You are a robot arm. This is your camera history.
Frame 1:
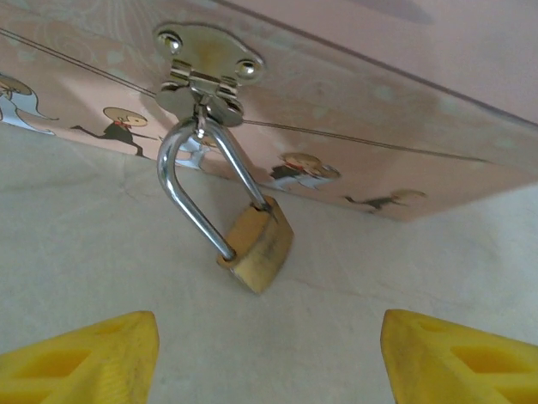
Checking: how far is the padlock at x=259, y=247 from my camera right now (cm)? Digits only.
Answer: 11.5
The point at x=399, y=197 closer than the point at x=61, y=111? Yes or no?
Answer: No.
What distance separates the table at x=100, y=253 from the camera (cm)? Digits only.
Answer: 12.0
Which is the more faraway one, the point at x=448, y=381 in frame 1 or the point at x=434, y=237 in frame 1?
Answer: point at x=434, y=237 in frame 1
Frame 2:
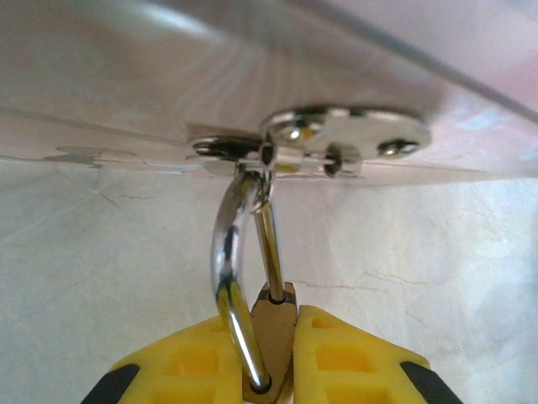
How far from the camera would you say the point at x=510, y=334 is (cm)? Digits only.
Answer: 24.8
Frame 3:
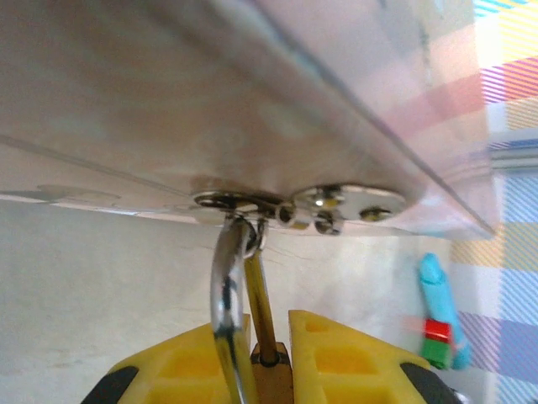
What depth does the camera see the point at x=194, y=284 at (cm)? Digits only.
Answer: 14.3
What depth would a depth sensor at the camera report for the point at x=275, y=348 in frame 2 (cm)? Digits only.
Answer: 7.8
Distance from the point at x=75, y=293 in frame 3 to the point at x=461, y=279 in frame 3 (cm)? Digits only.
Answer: 67.9
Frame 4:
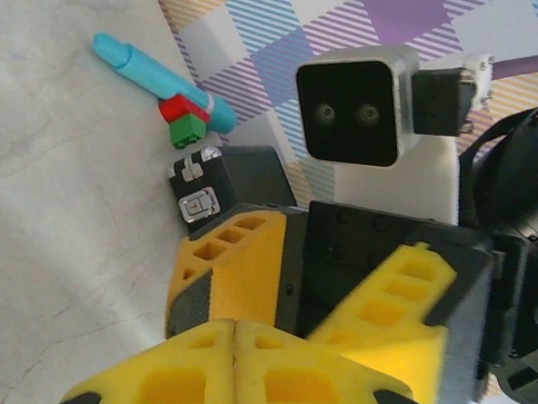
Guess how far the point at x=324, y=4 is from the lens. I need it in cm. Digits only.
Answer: 61.2
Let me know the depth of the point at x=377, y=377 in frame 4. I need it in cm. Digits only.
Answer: 7.0
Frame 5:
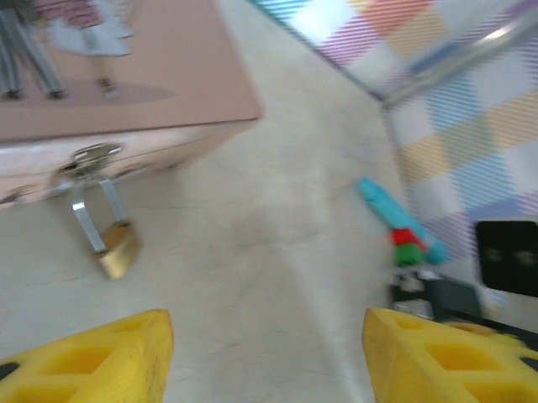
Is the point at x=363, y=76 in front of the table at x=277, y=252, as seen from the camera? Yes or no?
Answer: No.
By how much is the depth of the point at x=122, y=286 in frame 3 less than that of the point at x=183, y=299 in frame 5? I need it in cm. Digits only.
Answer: 11.8
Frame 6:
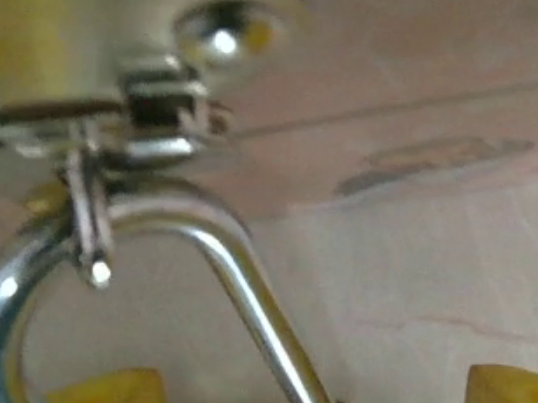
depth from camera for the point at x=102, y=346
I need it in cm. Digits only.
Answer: 10.0
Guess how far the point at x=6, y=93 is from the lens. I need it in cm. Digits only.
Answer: 4.4
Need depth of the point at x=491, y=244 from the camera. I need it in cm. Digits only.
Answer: 11.7
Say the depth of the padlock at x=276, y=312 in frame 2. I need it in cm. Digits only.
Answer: 8.5
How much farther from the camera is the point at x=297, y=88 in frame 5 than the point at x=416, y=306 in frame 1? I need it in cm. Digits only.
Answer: 31.0
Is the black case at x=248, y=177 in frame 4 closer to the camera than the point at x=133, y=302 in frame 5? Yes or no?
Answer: No.
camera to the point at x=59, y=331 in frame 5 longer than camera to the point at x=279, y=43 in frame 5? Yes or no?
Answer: No.
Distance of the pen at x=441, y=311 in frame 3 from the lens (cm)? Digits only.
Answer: 43.2
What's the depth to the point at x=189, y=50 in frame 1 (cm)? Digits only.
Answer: 6.8
